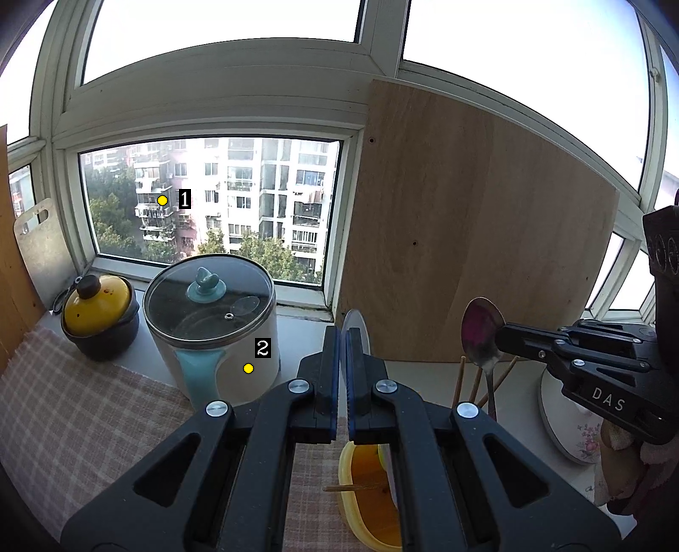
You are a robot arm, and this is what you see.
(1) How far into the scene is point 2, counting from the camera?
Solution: The camera is 267 mm from point 2.
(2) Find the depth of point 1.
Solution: Roughly 426 mm.
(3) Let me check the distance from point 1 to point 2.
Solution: ~389 mm
